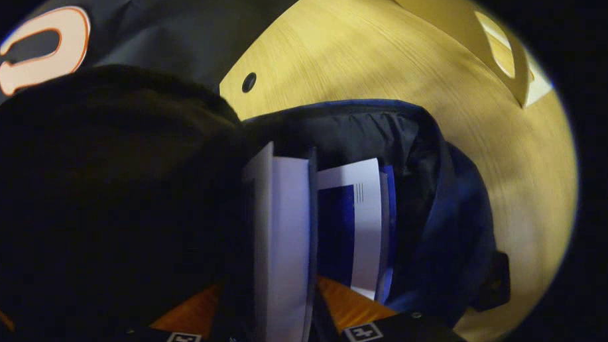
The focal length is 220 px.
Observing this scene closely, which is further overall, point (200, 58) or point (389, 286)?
point (200, 58)

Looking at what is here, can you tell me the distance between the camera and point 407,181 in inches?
7.19

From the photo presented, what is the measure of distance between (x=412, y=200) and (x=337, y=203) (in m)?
0.074

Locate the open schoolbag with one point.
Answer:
(449,230)

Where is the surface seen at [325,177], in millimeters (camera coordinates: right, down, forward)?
(22, 8, 217)

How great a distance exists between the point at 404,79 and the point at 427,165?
0.397 feet

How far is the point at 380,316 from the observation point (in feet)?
0.240

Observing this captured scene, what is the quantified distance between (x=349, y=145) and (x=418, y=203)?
0.096 metres

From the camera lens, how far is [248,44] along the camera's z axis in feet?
1.429

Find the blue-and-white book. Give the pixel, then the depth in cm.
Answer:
[359,223], 18.1 cm

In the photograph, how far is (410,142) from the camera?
0.587 ft

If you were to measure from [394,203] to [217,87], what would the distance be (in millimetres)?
569

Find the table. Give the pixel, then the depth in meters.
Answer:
(363, 44), 0.242 meters

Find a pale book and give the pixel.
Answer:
(283,243)

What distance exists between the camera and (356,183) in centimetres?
19.1

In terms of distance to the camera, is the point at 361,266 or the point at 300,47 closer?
the point at 361,266

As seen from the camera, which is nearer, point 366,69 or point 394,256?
point 394,256

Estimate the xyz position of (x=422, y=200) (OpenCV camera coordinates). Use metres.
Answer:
(0.108, 0.026, 0.168)

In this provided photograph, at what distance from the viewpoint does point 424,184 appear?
0.556ft

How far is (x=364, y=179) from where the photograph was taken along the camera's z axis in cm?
18.5

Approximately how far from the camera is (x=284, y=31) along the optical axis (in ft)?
1.158
